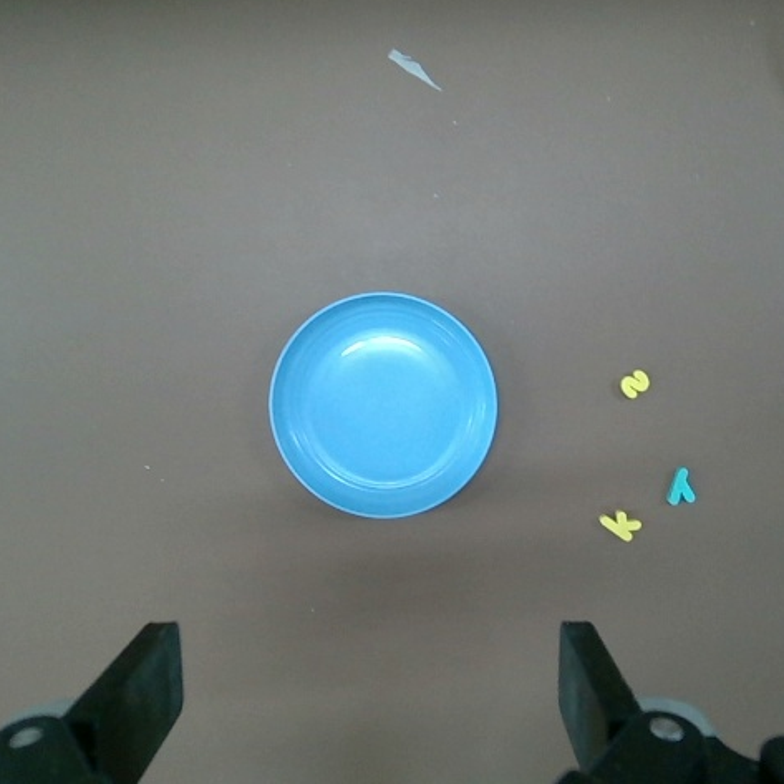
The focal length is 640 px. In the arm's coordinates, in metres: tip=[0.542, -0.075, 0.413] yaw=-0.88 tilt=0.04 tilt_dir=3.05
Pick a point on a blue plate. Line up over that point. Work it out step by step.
Blue plate: at (383, 405)
Going straight down, the gripper lands at: (414, 410)
Error right in the image: about -0.027 m
Error up in the image: about 0.005 m
Image right, in the arm's axes = (cos(yaw), sin(yaw)) = (cos(-0.88), sin(-0.88)) = (0.637, -0.771)
Image up, in the arm's axes = (-sin(yaw), cos(yaw)) = (0.771, 0.637)
Move = error right * image right + error up * image up = -0.027 * (0.637, -0.771) + 0.005 * (0.771, 0.637) = (-0.013, 0.024) m
Target = tip + move = (0.542, -0.075) + (-0.013, 0.024) = (0.529, -0.051) m
Distance to move = sqrt((-0.013)^2 + 0.024^2) = 0.027 m
Lined up to begin with (within 0.02 m)? 0.027 >= 0.02, so no
